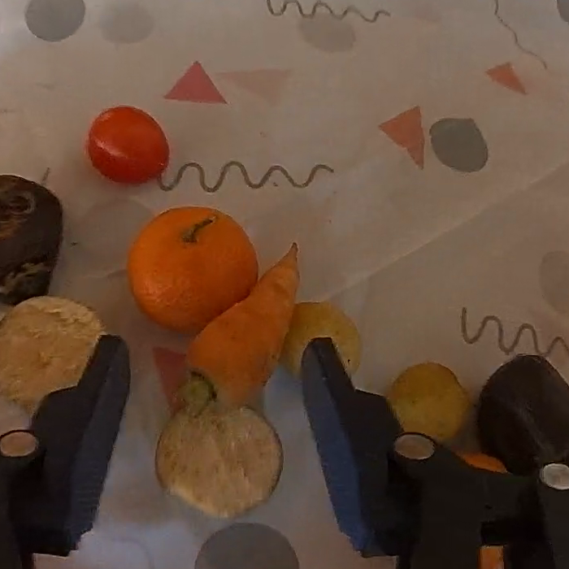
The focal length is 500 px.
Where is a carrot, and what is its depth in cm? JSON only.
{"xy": [232, 357], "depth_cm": 12.2}
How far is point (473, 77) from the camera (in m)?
0.226
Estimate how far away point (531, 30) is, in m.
0.244
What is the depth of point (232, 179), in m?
0.192
